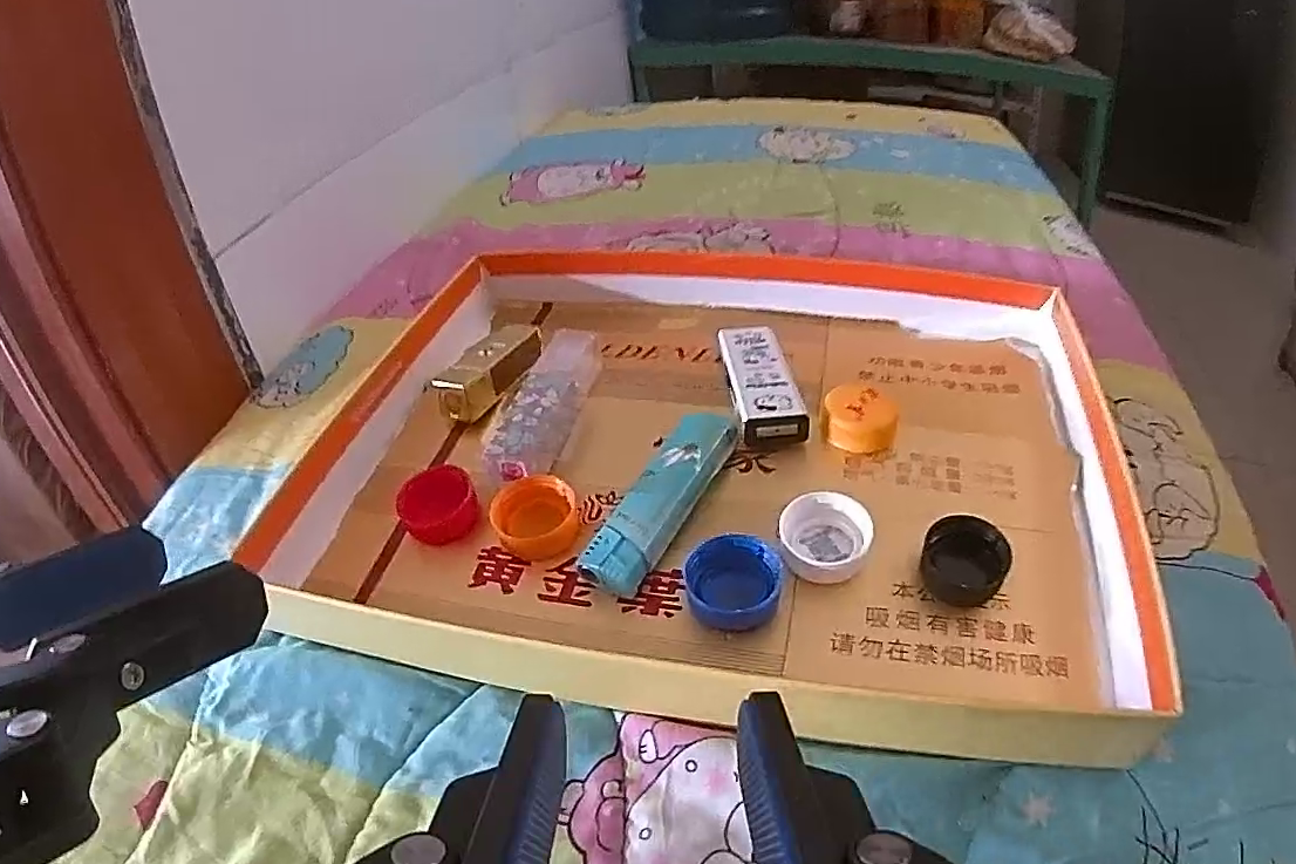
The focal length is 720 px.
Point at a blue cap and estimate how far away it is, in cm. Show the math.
Location: (731, 580)
Edge pixels: (684, 583), (783, 583)
Apparent size = 783 - 684 = 99 px
Actual size: about 3.1 cm
Depth = focal length * actual size / apparent size = 720 * 3.1 / 99 = 22.5 cm
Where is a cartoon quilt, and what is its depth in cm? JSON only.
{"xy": [899, 191], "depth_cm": 46.6}
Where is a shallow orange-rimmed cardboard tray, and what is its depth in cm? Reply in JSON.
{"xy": [1111, 464], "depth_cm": 22.0}
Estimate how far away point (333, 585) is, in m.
0.249
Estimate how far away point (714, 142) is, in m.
0.571
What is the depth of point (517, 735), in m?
0.106
